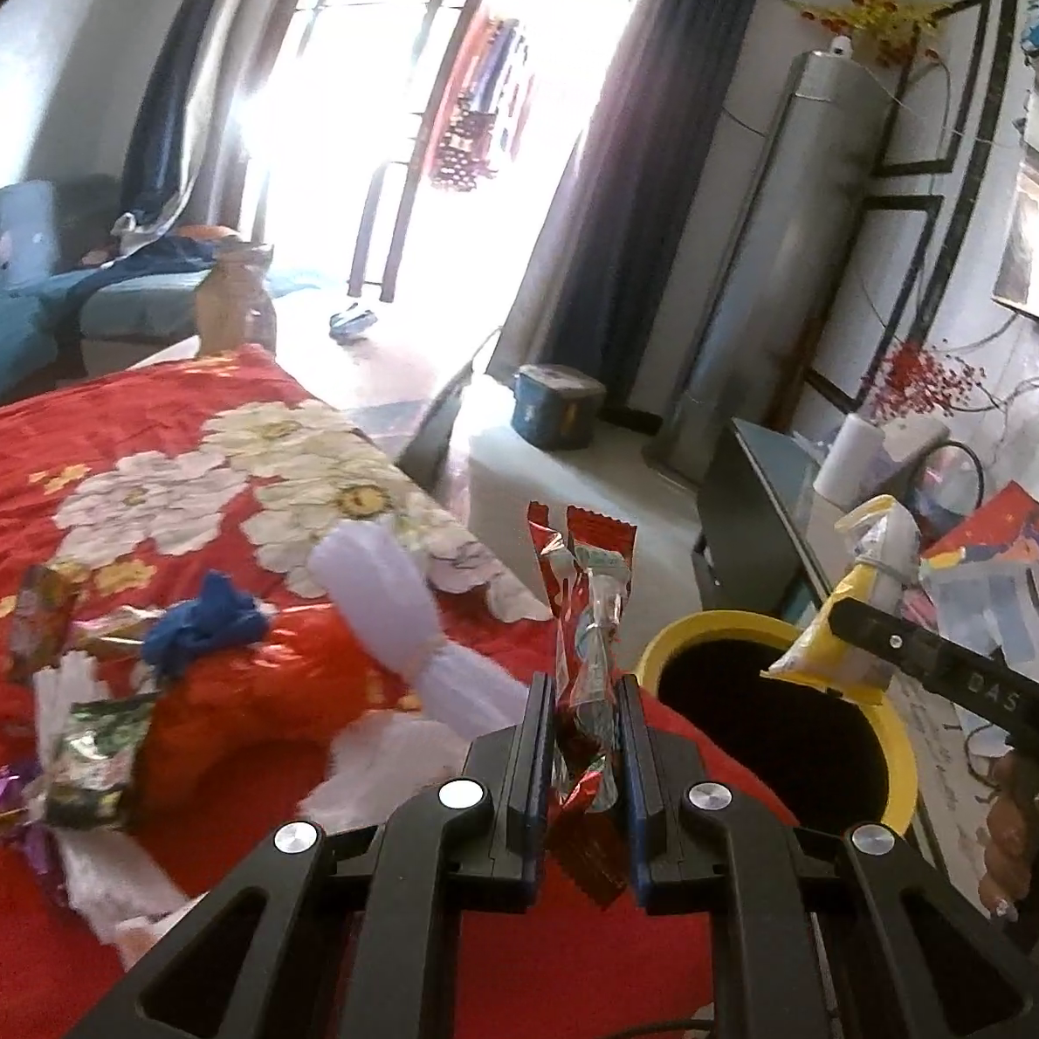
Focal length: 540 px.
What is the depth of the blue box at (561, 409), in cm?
202.3
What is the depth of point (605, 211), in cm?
169.8
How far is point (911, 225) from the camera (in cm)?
122.3
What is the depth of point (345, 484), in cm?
37.7
